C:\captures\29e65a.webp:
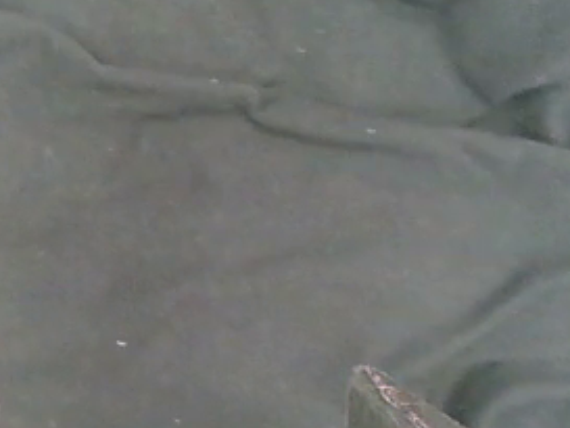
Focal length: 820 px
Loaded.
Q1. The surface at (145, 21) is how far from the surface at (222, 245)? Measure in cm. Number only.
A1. 7.4

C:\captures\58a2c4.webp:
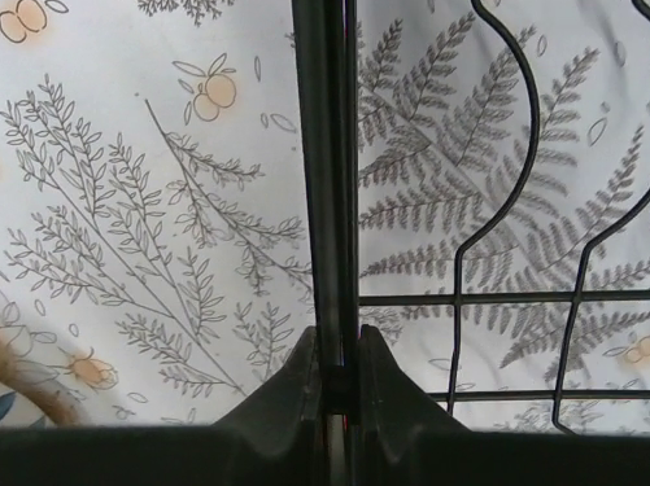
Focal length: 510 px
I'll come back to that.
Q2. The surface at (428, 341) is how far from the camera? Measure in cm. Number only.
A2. 19.3

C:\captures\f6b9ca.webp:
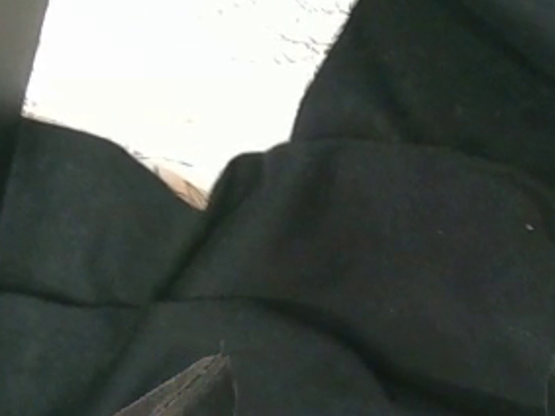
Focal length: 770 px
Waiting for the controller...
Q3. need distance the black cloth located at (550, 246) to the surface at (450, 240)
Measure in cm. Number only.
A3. 2.5

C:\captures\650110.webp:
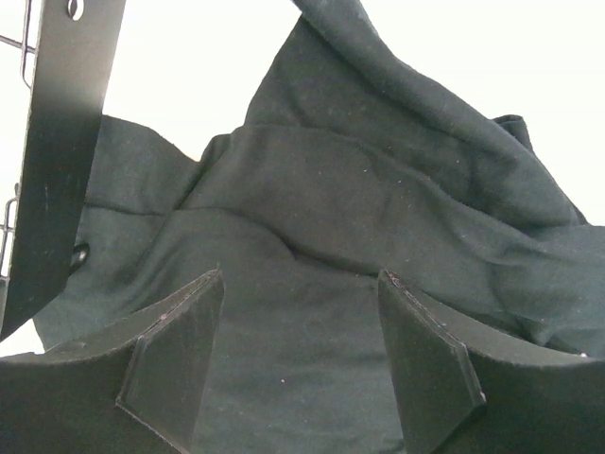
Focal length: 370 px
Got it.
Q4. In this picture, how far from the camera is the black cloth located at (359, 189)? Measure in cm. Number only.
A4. 19.0

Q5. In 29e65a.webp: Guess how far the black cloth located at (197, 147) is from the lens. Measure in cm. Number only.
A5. 26.1

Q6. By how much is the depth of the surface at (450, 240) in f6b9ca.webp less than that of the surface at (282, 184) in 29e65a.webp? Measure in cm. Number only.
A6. 6.9

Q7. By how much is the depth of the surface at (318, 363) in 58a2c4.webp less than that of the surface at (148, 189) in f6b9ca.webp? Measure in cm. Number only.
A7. 10.4

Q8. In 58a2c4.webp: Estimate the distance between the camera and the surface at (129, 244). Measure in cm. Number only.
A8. 19.1

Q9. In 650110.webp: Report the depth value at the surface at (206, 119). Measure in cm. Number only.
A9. 19.0

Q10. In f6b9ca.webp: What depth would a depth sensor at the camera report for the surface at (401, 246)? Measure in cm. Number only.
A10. 19.8

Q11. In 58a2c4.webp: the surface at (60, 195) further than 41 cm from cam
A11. no

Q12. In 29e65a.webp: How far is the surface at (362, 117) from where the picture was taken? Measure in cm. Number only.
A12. 25.8

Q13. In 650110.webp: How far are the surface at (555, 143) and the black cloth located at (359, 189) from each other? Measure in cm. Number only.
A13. 10.3

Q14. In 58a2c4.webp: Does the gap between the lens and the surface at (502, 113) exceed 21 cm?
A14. no

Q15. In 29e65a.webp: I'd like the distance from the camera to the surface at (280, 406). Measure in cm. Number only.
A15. 27.7

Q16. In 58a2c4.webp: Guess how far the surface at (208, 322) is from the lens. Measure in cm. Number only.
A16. 20.1

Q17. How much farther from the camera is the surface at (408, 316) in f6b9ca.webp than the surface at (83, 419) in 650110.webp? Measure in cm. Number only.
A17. 14.5

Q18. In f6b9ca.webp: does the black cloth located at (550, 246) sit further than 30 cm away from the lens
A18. no

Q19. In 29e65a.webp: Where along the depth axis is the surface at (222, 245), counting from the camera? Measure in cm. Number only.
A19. 26.7

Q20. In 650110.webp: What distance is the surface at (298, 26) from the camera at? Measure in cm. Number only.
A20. 17.0

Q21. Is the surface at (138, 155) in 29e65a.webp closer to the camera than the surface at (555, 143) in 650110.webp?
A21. no

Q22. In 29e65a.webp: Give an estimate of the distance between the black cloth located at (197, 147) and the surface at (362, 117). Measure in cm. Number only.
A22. 5.1

